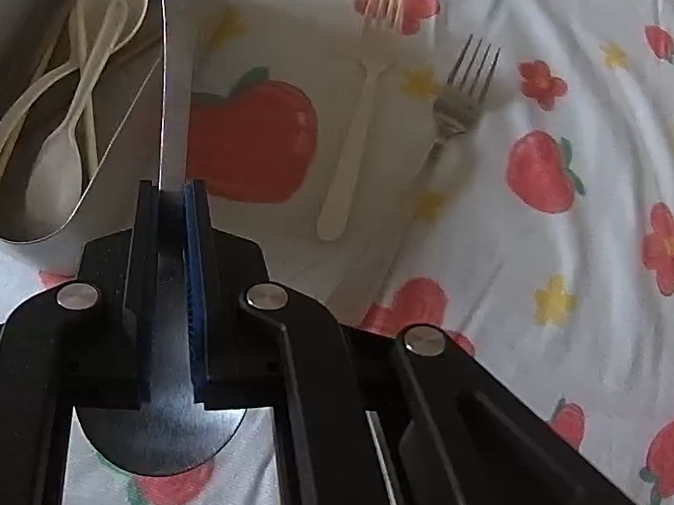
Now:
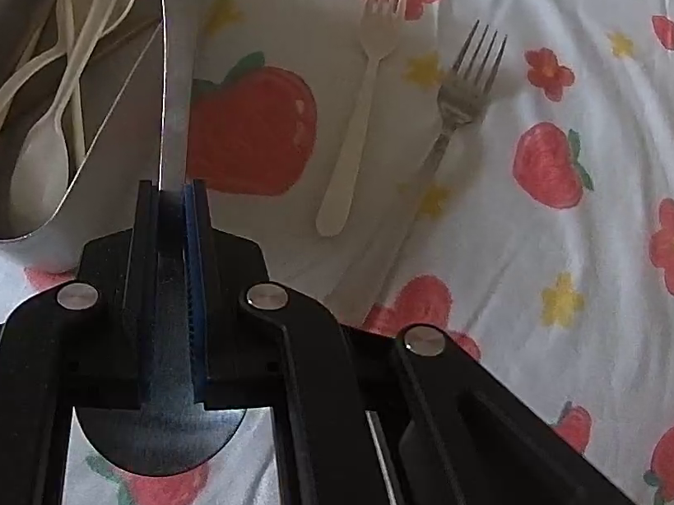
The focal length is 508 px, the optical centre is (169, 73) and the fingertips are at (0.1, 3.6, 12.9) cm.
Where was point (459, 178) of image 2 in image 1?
[454, 184]
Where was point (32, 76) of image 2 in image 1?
[47, 90]
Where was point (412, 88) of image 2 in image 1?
[409, 99]
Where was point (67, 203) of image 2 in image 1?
[81, 209]
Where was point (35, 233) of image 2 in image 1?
[50, 237]
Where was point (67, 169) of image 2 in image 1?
[81, 176]
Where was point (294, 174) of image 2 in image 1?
[296, 182]
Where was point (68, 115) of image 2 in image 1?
[81, 126]
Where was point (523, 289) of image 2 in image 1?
[517, 289]
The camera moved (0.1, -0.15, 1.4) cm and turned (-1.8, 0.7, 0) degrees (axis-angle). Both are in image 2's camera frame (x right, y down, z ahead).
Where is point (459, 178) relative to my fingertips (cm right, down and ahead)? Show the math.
Same point in image 1: (454, 184)
Lens distortion: significant, but it mostly cancels in the depth
Corrected for the turn = (454, 184) rotated by (1.8, -0.7, 0) degrees = (444, 167)
Parallax in x = 444 - 459 = -15 px
Pixels from centre = 444 - 169 = 275 px
Depth = (focal length * move right - pixels from centre * move ahead) / parallax = (508 * 0.1 - 275 * 1.4) / (-15) = (50.8 - 385) / (-15) = -334.2 / (-15) = 22.3 cm
Right of the camera ~ 14.7 cm
Down from the camera ~ 5.3 cm
Offset = (right, down, depth) - fingertips = (14.7, 5.3, 22.3) - (0.1, 3.6, 12.9) = (14.6, 1.7, 9.4) cm
Between the fingers? no
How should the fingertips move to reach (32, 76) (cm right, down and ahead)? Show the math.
Same point in image 1: (47, 90)
Lens distortion: small
Corrected for the turn = (47, 90) rotated by (1.8, -0.7, 0) degrees = (40, 74)
Parallax in x = 40 - 32 = 8 px, too small to triangulate
Depth ~ 26.5 cm
Right of the camera ~ -7.4 cm
Down from the camera ~ 0.2 cm
Offset = (right, down, depth) - fingertips = (-7.4, 0.2, 26.5) - (0.1, 3.6, 12.9) = (-7.5, -3.4, 13.6) cm
Between the fingers? no
